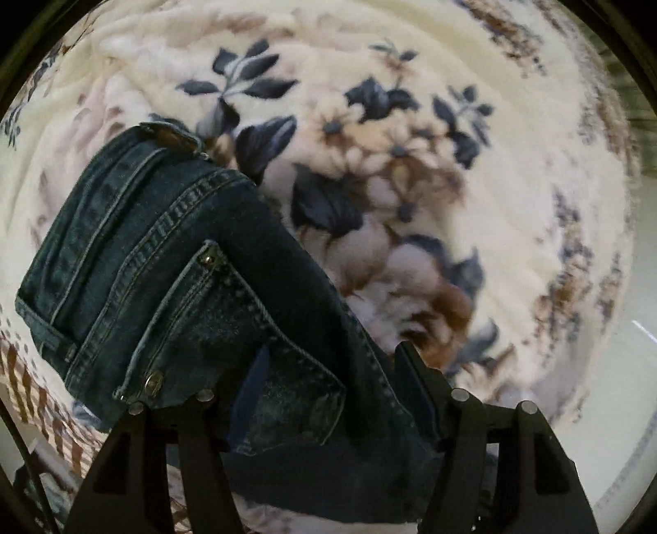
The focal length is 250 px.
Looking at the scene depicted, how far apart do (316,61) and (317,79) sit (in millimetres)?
15

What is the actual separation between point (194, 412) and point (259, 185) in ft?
0.345

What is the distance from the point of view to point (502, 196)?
5.97 inches

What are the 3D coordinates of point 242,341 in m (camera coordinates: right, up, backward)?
(-0.041, -0.030, -0.106)

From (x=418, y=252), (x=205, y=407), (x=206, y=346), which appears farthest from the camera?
(x=418, y=252)

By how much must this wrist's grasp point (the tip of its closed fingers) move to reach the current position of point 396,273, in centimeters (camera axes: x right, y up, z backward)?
(3.6, 3.6, -1.0)

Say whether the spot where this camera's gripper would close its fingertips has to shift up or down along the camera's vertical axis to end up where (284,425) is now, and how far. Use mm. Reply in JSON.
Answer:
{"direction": "down", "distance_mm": 45}

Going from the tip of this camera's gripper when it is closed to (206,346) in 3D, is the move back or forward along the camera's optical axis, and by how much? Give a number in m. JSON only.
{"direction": "back", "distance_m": 0.029}

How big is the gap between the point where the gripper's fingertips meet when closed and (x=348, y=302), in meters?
0.023

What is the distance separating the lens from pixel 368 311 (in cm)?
14.2

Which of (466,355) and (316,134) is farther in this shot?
(466,355)

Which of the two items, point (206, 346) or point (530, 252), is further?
point (530, 252)

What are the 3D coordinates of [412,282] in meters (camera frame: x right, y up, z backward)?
(0.047, -0.004, -0.144)

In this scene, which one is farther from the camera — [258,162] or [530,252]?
[530,252]

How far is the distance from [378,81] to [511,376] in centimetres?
28.4

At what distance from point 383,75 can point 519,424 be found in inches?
7.38

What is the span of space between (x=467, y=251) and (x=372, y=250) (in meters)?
0.069

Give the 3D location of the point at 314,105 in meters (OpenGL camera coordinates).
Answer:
(-0.010, 0.092, -0.113)

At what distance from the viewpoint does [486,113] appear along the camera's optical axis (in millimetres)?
139

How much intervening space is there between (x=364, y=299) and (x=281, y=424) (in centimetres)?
8.3

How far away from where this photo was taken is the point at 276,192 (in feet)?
0.393

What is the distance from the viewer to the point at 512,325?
17.8 cm

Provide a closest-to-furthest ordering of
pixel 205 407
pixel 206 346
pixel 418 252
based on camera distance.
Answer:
pixel 205 407
pixel 206 346
pixel 418 252

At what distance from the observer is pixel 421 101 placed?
127mm

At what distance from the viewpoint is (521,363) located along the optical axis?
19.7 cm

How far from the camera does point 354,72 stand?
114 millimetres

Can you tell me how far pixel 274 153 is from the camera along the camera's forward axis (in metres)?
0.115
